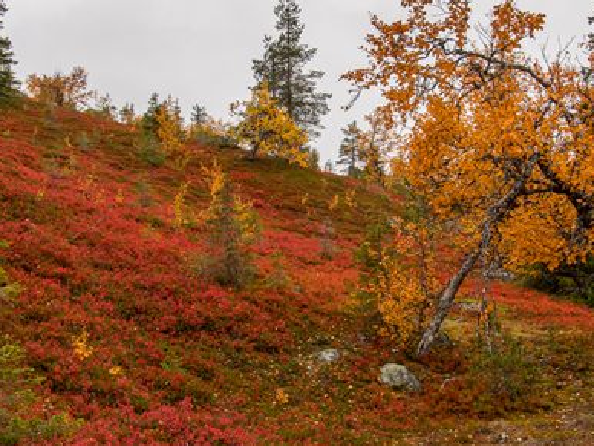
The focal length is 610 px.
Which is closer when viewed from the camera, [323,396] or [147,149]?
[323,396]

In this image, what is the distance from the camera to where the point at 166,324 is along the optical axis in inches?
567

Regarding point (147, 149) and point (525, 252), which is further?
point (147, 149)

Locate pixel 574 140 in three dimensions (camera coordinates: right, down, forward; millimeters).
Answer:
(5287, -1529, 11485)

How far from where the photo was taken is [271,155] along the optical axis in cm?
5070

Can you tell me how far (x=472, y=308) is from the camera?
20.5 meters

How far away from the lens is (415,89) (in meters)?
12.2

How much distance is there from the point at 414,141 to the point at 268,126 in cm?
3640

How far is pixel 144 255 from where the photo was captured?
710 inches

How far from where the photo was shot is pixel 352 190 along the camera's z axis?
150 feet

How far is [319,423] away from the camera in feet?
38.8

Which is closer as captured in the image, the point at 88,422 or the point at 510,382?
the point at 88,422

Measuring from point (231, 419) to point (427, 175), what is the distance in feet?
21.2

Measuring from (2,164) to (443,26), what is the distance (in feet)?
64.0

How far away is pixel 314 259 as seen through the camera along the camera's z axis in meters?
26.4

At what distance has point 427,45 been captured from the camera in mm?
12143

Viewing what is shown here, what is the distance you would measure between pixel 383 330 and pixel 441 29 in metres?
7.74

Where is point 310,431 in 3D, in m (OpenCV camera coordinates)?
(0.28, 4.00, 11.38)

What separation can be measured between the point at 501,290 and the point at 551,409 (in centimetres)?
1254

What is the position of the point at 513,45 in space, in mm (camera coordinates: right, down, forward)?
(4175, -3332, 11859)

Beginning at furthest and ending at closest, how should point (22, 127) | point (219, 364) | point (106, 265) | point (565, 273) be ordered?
point (22, 127), point (565, 273), point (106, 265), point (219, 364)

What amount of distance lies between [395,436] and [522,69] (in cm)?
753

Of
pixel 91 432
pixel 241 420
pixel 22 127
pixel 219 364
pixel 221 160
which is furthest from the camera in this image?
pixel 221 160
